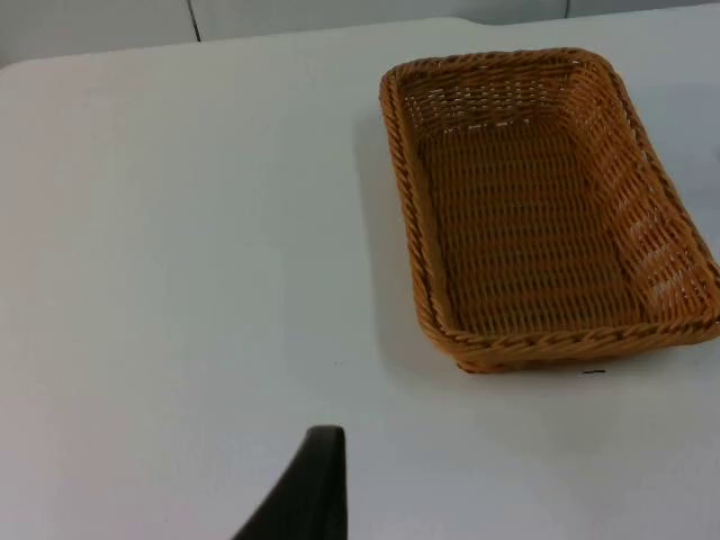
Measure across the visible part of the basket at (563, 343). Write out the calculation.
Physical size ~ 19.0 cm
Opposite edges: (405, 228), (671, 181)
Apparent size = sqrt((671 - 405)**2 + (228 - 181)**2) = 270 px
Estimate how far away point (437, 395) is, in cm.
44.9
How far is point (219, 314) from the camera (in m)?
0.50
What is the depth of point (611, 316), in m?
0.47
